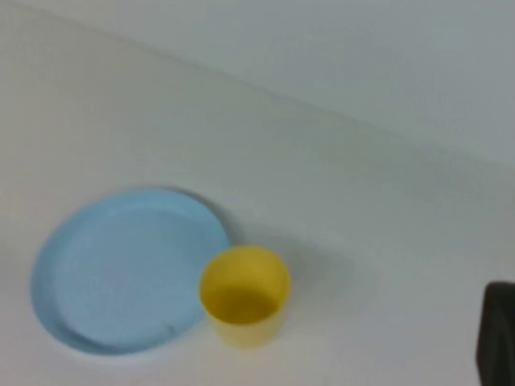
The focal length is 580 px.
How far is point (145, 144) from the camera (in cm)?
67.9
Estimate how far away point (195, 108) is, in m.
0.720
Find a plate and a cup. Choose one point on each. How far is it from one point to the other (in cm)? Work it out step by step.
Plate: pixel (127, 269), depth ≈ 57.0 cm
Cup: pixel (246, 294), depth ≈ 54.4 cm
Gap across the image ≈ 12.0 cm
Depth gap = 57.0 - 54.4 = 2.6 cm
Straight-line distance = √(gap across the image² + depth gap²) = √(12.0² + 2.6²) = 12.3 cm
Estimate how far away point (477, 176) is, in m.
0.664
